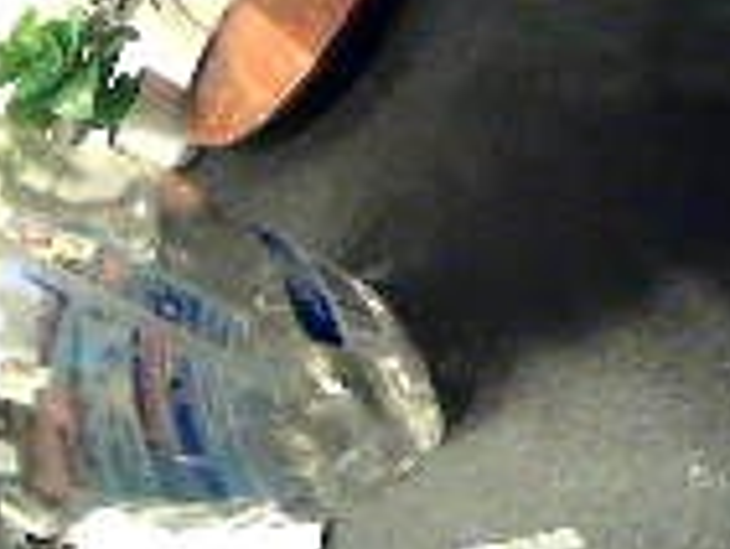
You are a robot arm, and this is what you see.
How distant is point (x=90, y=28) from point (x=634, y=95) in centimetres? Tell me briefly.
Close to 40.6 centimeters.
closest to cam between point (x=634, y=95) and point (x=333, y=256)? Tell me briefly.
Point (x=634, y=95), by the look of it.
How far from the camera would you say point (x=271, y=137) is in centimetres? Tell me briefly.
Around 29.1 centimeters.
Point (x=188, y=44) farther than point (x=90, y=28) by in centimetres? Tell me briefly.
14.1 centimeters farther.
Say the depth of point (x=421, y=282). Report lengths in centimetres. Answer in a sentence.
Point (x=421, y=282) sits about 17.6 centimeters away.
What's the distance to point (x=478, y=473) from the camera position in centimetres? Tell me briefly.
Roughly 14.6 centimeters from the viewpoint.
